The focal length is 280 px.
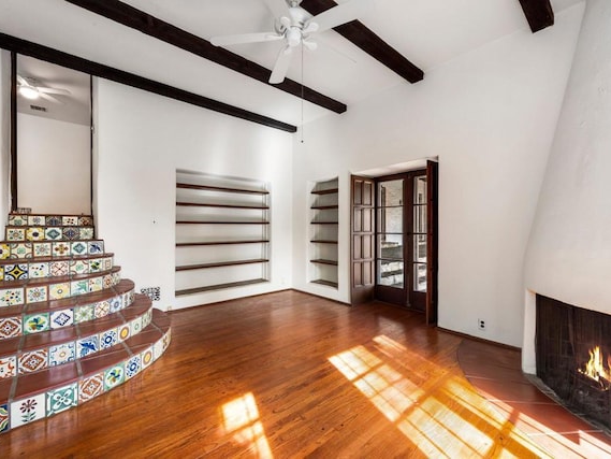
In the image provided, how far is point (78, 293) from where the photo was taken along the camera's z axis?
2.63 m

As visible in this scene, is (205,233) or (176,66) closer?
(176,66)

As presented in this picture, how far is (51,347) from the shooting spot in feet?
6.51

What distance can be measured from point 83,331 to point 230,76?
3.24 meters

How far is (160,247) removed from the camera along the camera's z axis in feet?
12.7

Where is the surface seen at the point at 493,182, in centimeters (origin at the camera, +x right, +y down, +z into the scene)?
(196, -49, 301)

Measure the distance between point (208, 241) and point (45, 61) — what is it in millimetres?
2976

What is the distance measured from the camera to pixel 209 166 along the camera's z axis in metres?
4.38

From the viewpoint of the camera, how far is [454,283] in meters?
3.32

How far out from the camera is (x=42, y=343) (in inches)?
78.1

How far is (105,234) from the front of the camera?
3.43m

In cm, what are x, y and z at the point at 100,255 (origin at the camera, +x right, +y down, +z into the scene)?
(-236, 30, 314)

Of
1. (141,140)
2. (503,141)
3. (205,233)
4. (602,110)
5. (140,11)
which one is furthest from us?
(205,233)

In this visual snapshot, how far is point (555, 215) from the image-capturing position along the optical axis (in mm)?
2109

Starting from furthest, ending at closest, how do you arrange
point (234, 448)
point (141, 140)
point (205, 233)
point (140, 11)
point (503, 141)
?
1. point (205, 233)
2. point (141, 140)
3. point (503, 141)
4. point (140, 11)
5. point (234, 448)

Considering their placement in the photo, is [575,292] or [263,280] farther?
[263,280]

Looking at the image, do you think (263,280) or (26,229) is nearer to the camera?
(26,229)

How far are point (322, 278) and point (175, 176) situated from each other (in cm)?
310

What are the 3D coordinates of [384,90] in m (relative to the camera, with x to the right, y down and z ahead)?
(1.12, -1.96, 4.02)

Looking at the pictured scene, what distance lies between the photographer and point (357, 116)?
14.4 feet

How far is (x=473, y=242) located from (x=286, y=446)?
8.98 feet

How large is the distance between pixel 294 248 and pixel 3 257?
392 cm

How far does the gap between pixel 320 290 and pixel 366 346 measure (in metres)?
2.02
